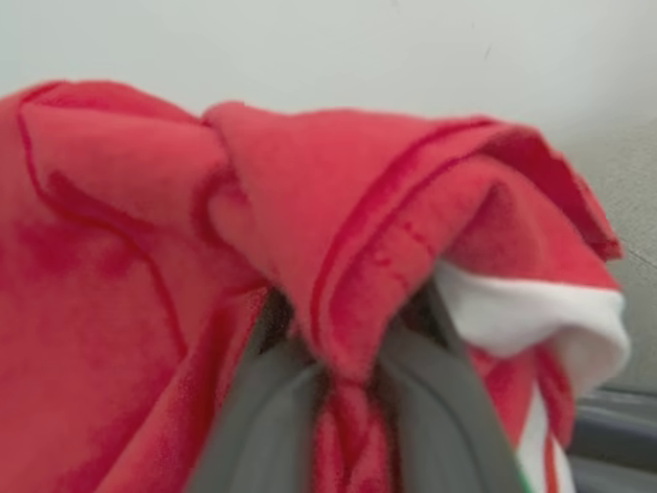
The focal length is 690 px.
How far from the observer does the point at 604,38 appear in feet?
2.963

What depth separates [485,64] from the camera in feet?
2.704

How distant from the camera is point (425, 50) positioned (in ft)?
2.516

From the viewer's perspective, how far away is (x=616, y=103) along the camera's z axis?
982mm
